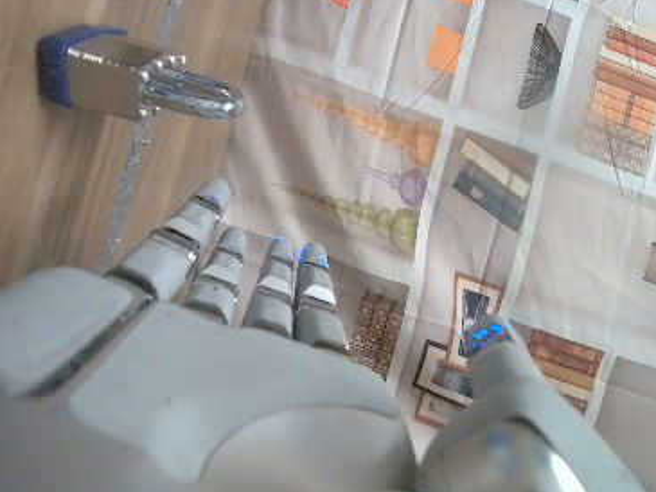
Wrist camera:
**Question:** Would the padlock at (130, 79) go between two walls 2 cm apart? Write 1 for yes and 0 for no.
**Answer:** 0

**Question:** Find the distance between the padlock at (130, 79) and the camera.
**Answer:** 16.0 cm.

